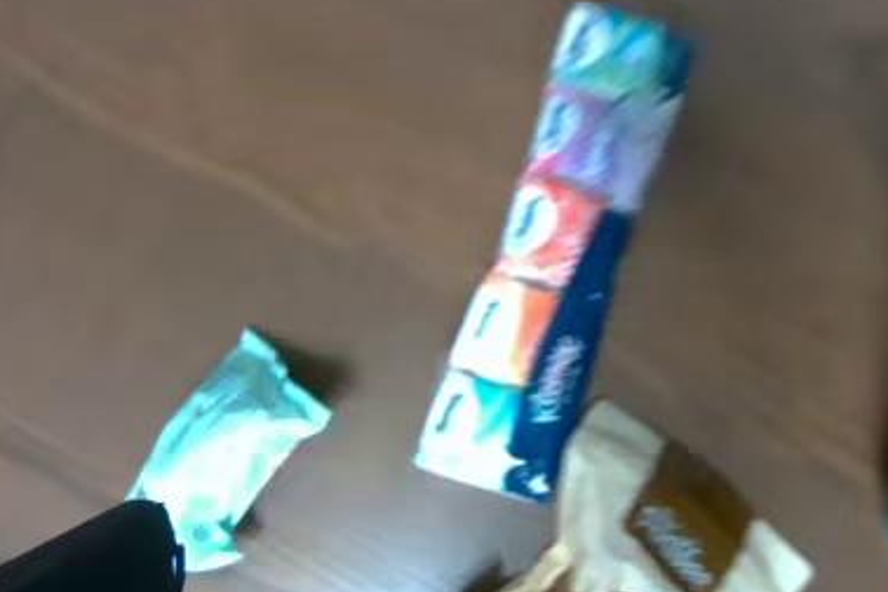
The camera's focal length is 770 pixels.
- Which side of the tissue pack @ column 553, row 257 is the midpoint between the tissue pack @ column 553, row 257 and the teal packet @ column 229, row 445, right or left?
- Left
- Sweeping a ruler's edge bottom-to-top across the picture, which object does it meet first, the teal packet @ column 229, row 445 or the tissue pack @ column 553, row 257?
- The teal packet
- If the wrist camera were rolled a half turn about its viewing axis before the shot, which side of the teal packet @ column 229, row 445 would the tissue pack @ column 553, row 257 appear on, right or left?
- Left
